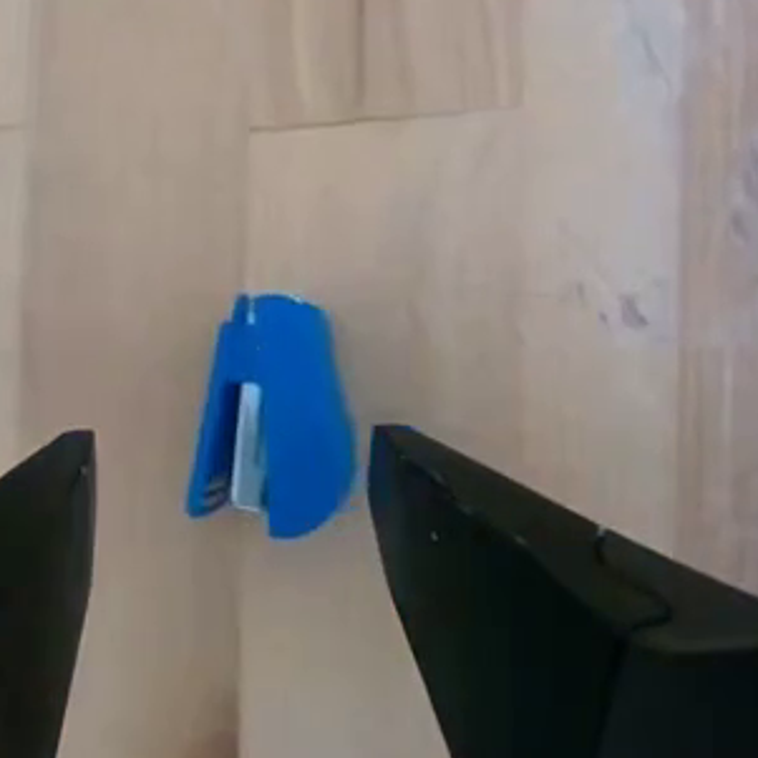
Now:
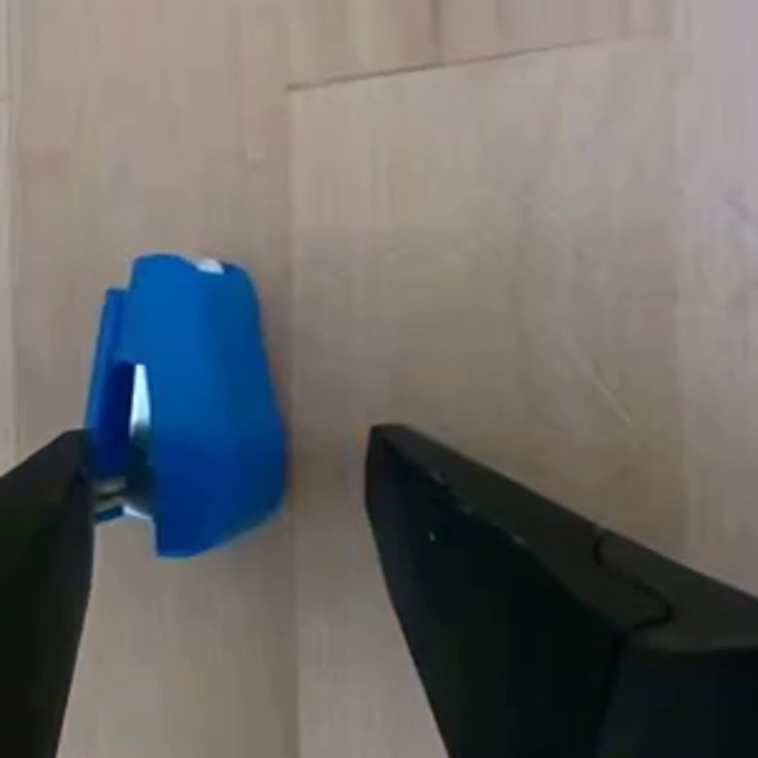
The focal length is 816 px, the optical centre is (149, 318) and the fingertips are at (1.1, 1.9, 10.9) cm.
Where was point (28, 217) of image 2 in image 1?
[38, 222]
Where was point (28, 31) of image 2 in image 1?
[44, 77]
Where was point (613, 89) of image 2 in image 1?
[483, 145]
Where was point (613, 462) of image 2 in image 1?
[475, 419]
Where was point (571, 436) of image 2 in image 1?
[448, 400]
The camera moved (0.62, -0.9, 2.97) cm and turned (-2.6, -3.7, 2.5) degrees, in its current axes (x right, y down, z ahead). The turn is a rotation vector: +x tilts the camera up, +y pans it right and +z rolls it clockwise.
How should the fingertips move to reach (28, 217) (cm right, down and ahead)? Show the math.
Match in image 1: (38, 222)
Lens distortion: small
Without the rotation = (38, 222) rotated by (2.6, 3.7, -2.5) degrees = (86, 189)
Disparity in x = 86 − 28 = 58 px
Pixels from centre = 86 − 149 = -63 px
Depth = (focal length × move right − pixels from centre × move ahead) / disparity = (816 × 0.62 − (-63) × 2.97) / 58 = (505.92 − (-187.11)) / 58 = 693.03 / 58 = 11.9 cm
Right of the camera = (x − centre x) × depth / focal length = (28 − 149) × 11.9 / 816 = -1.8 cm
Down from the camera = (y − centre y) × depth / focal length = (217 − 318) × 11.9 / 816 = -1.5 cm
From the fingertips = (right, down, depth) − fingertips = (-1.8, -1.5, 11.9) − (1.1, 1.9, 10.9) = (-2.9, -3.4, 1.0) cm
Would closing now pinch that exact spot? no
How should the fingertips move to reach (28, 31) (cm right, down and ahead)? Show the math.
Match in image 1: (44, 77)
Lens distortion: small
Without the rotation = (44, 77) rotated by (2.6, 3.7, -2.5) degrees = (85, 42)
Disparity in x = 85 − 28 = 57 px
Pixels from centre = 85 − 149 = -64 px
Depth = (focal length × move right − pixels from centre × move ahead) / disparity = (816 × 0.62 − (-64) × 2.97) / 57 = (505.92 − (-190.08)) / 57 = 696 / 57 = 12.2 cm
Right of the camera = (x − centre x) × depth / focal length = (28 − 149) × 12.2 / 816 = -1.8 cm
Down from the camera = (y − centre y) × depth / focal length = (31 − 318) × 12.2 / 816 = -4.3 cm
From the fingertips = (right, down, depth) − fingertips = (-1.8, -4.3, 12.2) − (1.1, 1.9, 10.9) = (-2.9, -6.2, 1.3) cm
Would closing now pinch that exact spot? no
